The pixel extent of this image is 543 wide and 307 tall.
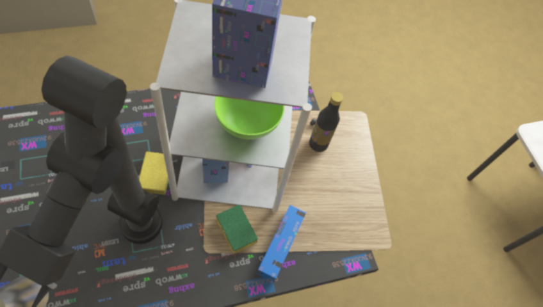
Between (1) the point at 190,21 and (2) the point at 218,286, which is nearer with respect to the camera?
(1) the point at 190,21

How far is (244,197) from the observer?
1.21 meters

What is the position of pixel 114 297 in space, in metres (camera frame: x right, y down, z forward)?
(-0.371, 0.339, 1.052)

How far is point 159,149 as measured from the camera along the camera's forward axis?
49.57 inches

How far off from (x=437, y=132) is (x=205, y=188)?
1615 mm

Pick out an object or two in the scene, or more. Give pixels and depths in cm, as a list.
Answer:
- sponge (154, 174): 118.4 cm
- box (244, 39): 70.6 cm

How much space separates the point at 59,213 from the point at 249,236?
52.8cm

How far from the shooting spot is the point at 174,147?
3.249 ft

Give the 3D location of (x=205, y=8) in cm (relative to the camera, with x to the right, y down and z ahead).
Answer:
(-13.0, -28.7, 88.3)

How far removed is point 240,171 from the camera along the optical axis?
1.25 meters

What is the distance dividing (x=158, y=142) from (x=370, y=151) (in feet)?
2.04

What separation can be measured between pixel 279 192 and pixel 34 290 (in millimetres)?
561

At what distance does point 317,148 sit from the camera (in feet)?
4.25

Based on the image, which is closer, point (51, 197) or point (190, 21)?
point (51, 197)

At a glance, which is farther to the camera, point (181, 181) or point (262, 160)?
point (181, 181)

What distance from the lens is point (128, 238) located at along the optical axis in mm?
1098

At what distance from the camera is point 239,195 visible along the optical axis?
1209mm

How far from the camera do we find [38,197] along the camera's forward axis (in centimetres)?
115.1
